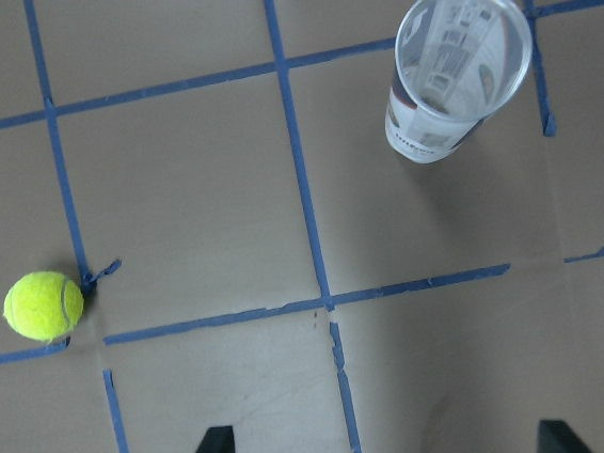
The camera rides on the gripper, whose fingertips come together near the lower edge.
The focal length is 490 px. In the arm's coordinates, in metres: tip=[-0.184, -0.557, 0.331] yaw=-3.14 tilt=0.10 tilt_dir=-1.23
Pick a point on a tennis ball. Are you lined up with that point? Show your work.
Tennis ball: at (44, 303)
Where the gripper would land: (371, 308)
Gap right in the image ≈ -0.302 m
Gap up in the image ≈ 0.015 m
Image right, in the arm's axes = (cos(yaw), sin(yaw)) = (cos(-3.14), sin(-3.14)) = (-1.000, -0.002)
Image up, in the arm's axes = (-sin(yaw), cos(yaw)) = (0.002, -1.000)
Move = gap right × image right + gap up × image up = -0.302 × (-1.000, -0.002) + 0.015 × (0.002, -1.000) = (0.302, -0.014) m
Target = tip + move = (-0.184, -0.557) + (0.302, -0.014) = (0.118, -0.571) m
Length of the move = √(0.302² + (-0.014)²) = 0.302 m
Lined up (within 0.02 m)? 0.302 ≥ 0.02, so no
